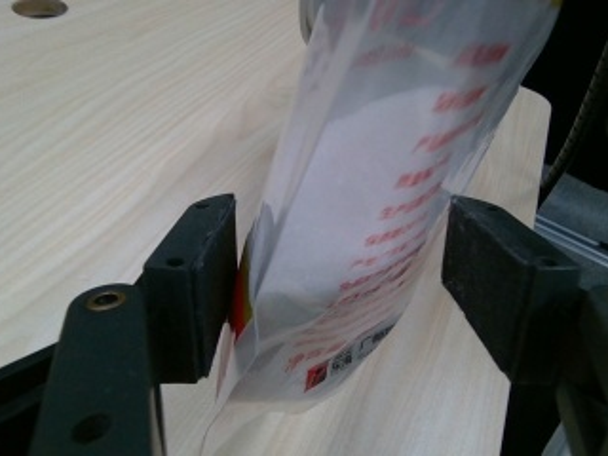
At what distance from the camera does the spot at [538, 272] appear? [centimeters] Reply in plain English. The depth of the spot at [538, 272] is 7.6cm.
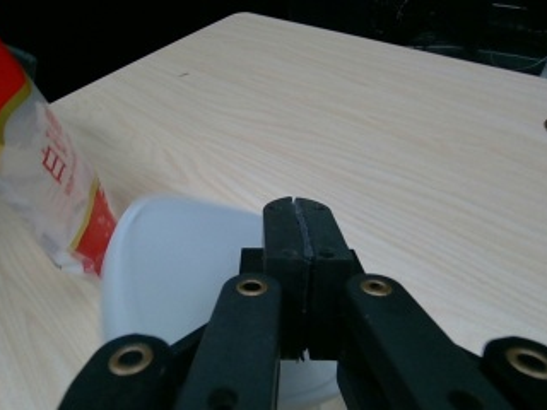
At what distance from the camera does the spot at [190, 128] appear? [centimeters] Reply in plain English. The depth of the spot at [190, 128] is 42.5cm.
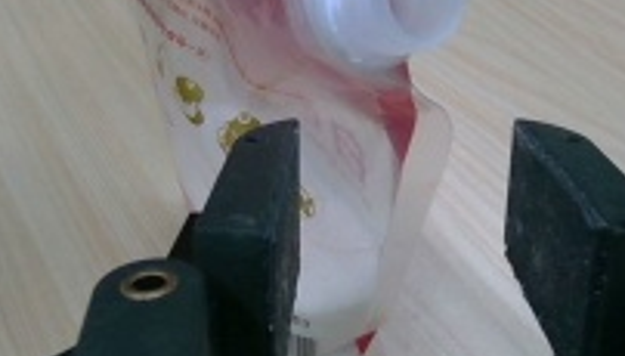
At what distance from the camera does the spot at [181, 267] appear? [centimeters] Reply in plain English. The depth of the spot at [181, 267] is 7.3cm.
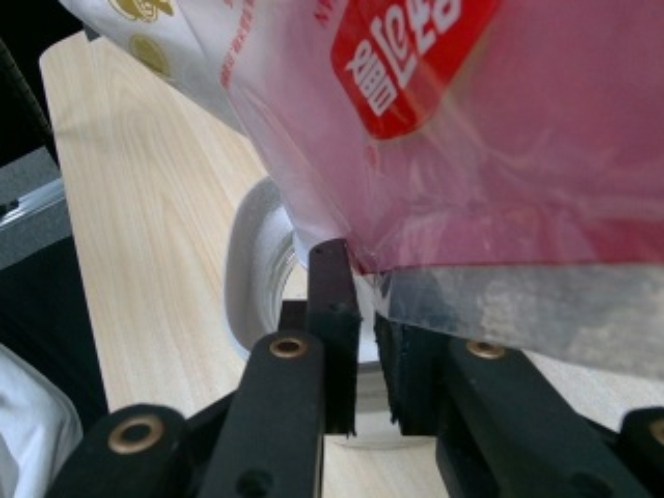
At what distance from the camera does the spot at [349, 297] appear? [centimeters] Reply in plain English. The depth of the spot at [349, 297] is 8.5cm.
